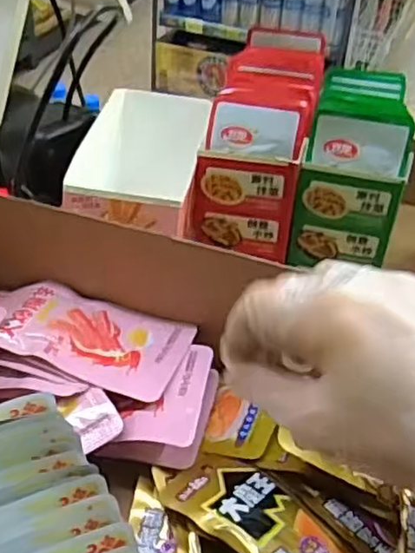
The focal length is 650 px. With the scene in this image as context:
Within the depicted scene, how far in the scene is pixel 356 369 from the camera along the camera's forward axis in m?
0.224

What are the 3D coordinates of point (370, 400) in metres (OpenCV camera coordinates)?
(0.055, 0.043, 0.221)

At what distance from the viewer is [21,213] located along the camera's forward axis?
1.411ft

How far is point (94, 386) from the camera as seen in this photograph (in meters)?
0.385

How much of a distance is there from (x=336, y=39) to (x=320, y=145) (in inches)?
65.38

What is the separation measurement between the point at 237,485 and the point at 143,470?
0.191 ft

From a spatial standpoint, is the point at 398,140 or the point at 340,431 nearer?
the point at 340,431

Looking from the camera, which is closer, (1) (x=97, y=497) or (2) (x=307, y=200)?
(1) (x=97, y=497)

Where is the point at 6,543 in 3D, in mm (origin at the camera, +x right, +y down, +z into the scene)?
(-73, 97, 228)

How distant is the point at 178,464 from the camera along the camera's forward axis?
378mm

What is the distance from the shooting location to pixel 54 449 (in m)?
0.246

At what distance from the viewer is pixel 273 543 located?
1.094 ft

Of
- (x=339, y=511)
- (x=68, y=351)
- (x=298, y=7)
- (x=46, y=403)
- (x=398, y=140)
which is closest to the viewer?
(x=46, y=403)

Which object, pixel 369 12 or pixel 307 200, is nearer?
pixel 307 200

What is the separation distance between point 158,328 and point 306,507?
15.0 centimetres

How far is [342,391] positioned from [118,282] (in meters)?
0.238

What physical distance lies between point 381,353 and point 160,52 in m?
2.093

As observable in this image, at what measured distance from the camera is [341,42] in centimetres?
198.5

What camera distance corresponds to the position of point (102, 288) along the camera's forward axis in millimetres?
446

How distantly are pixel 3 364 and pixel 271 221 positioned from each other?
21.3 cm

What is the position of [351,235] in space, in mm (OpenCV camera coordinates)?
(103, -28, 478)

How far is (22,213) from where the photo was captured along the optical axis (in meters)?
0.429

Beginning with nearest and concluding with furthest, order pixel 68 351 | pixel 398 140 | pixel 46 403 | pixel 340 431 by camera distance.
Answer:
pixel 340 431 < pixel 46 403 < pixel 68 351 < pixel 398 140
